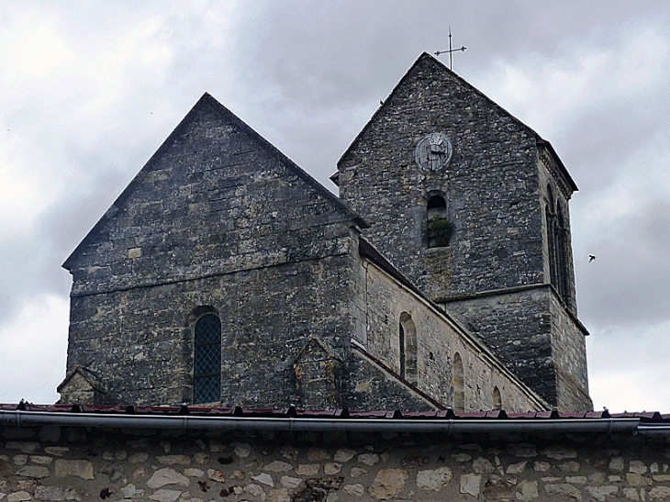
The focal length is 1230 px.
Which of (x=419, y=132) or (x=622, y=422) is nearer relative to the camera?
(x=622, y=422)

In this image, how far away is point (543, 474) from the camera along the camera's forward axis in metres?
10.1

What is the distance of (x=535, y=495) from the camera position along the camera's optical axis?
10.1 m

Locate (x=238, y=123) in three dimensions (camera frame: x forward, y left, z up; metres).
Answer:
(20.08, 1.58, 2.08)

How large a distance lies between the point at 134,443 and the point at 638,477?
4.16 meters

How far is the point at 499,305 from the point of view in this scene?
28.7 m

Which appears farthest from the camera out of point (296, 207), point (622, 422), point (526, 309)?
point (526, 309)

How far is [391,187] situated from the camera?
100ft

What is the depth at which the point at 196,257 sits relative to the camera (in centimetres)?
1970

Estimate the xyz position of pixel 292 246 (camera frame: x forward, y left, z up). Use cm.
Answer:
(1898, 66, 7)

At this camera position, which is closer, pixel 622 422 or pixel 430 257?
pixel 622 422

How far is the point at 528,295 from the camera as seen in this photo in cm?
2866

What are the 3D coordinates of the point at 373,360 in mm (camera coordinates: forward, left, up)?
(17609, -544, -1559)

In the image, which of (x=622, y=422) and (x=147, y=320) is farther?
(x=147, y=320)

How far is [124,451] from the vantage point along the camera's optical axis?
33.8 ft

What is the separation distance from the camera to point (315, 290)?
18516 millimetres

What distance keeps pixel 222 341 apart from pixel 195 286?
1.08 m

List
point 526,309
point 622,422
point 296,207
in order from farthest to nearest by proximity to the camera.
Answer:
point 526,309
point 296,207
point 622,422

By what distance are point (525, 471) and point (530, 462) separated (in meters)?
0.08

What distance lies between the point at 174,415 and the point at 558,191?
22937mm

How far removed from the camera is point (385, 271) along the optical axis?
64.5ft

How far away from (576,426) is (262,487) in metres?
2.61

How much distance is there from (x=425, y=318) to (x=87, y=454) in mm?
11866
